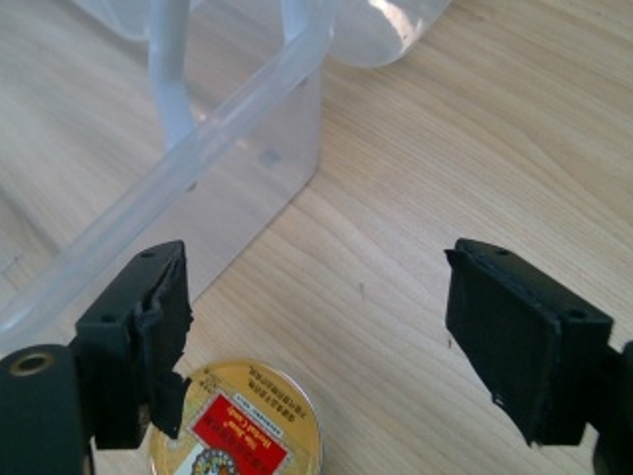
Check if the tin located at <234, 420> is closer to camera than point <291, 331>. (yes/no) yes
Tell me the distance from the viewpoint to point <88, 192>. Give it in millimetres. 236 millimetres, roughly.
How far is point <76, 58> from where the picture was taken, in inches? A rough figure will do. Its depth is about 11 inches.
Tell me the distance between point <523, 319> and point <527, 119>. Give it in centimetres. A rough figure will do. They're about 22 centimetres apart.
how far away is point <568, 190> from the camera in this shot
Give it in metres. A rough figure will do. Maybe 0.24 metres.
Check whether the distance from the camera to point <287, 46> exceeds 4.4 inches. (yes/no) yes
